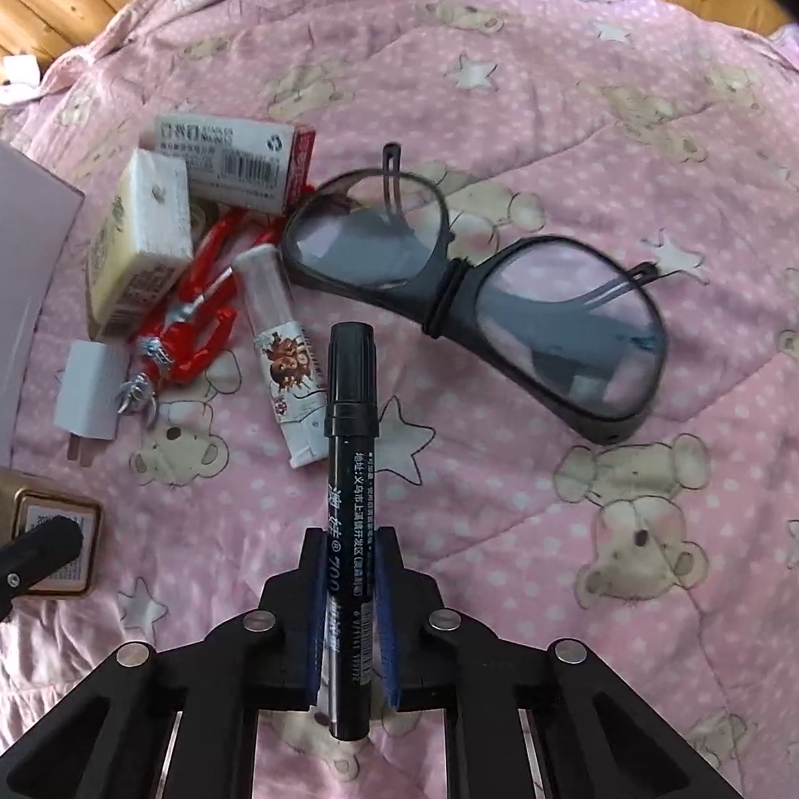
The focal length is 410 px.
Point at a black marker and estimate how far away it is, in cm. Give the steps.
Position in the image: (351, 426)
Endpoints: (328, 531), (372, 531)
Span in pixels = 372 - 328 = 44 px
Real span ≈ 1.3 cm
Depth = focal length × real span / span in pixels = 410 × 1.3 / 44 = 12.1 cm
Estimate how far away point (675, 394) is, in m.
0.10
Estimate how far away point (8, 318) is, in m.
0.18
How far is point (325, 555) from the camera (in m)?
0.11
